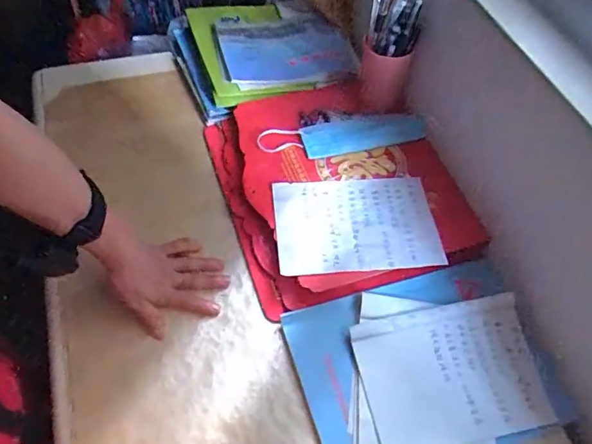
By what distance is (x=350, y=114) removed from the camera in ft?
2.331

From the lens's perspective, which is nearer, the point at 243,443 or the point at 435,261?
the point at 243,443

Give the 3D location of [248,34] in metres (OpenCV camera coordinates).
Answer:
(-0.080, -0.316, 0.796)

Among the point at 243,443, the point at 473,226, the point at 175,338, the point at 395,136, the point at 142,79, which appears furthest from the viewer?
the point at 142,79

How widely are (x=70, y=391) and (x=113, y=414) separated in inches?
2.10

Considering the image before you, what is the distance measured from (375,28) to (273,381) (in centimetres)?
49.1

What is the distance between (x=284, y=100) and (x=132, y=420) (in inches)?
19.11

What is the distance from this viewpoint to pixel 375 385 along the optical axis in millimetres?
517

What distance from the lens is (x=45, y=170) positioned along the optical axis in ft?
1.274

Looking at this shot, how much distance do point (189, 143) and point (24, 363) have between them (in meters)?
0.391

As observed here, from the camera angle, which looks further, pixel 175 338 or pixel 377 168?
pixel 377 168

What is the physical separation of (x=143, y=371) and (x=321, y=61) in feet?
1.728

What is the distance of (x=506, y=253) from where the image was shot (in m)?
0.583

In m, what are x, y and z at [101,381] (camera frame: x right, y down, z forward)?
(-0.210, 0.173, 0.510)

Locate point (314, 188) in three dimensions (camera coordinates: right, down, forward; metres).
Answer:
(0.025, -0.045, 0.632)

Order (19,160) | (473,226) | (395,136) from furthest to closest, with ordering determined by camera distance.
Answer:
(395,136) > (473,226) > (19,160)

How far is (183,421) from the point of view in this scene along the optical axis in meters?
0.494

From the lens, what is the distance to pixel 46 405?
0.481m

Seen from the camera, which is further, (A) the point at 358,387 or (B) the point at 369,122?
(B) the point at 369,122

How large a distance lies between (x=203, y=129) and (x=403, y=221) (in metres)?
0.343

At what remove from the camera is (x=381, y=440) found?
0.488 m

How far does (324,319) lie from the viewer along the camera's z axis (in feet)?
1.813

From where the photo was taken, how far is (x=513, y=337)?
0.558m
